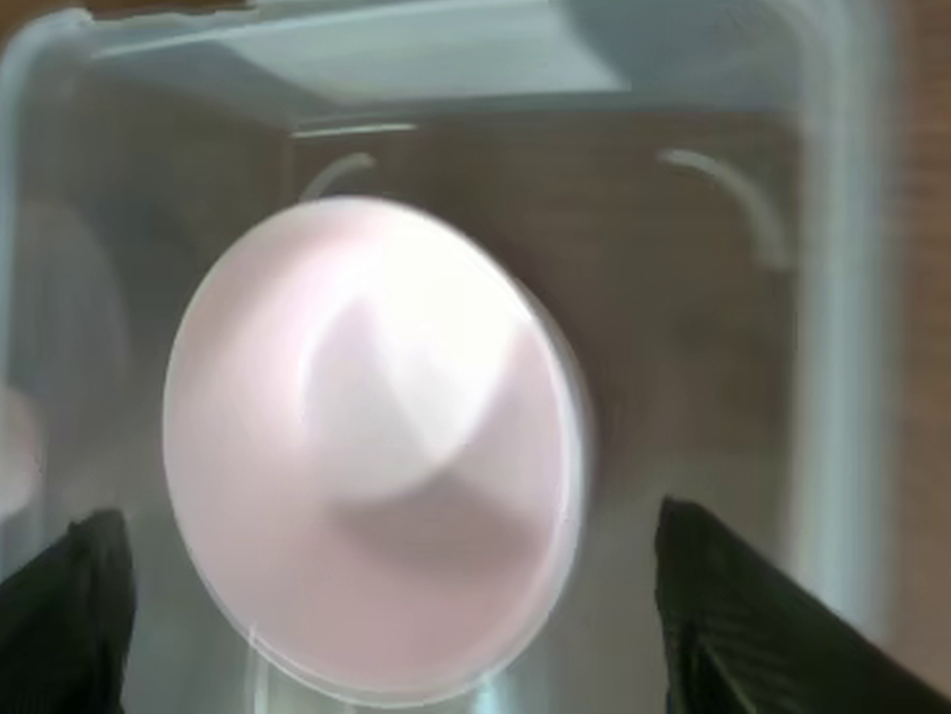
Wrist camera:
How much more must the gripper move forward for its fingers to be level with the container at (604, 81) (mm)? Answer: Along the gripper's pointing direction, the container at (604, 81) lies ahead of the fingertips by 124mm.
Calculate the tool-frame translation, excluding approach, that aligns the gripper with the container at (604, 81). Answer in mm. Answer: The alignment correction needed for the container at (604, 81) in the gripper's own frame is 53mm to the right and 24mm up.
